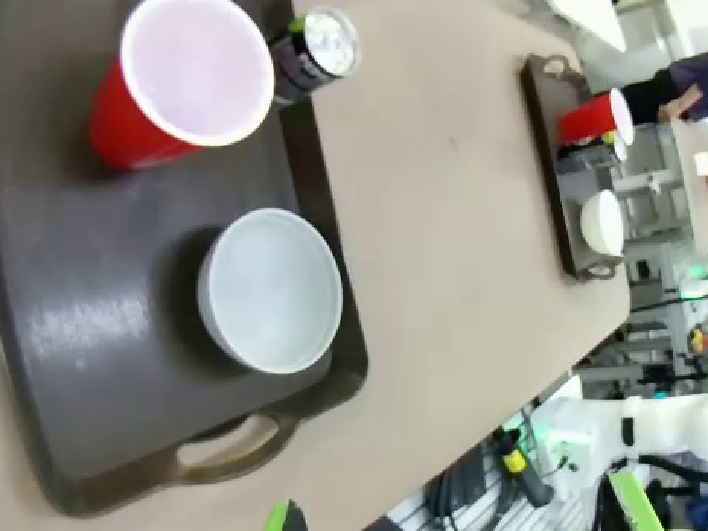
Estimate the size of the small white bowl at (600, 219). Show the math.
True size ~ 10.4 cm
Edge pixels: (602, 192), (602, 253)
Apparent size = 253 - 192 = 61 px
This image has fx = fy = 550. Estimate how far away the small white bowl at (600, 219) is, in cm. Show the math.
Distance = focal length * true size / apparent size = 550 * 10.4 / 61 = 93.8 cm
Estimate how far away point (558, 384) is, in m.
1.121
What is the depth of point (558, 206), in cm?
85.9
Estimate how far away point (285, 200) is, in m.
0.447
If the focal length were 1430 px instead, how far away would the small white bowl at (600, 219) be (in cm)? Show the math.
Distance = focal length * true size / apparent size = 1430 * 10.4 / 61 = 243.8 cm
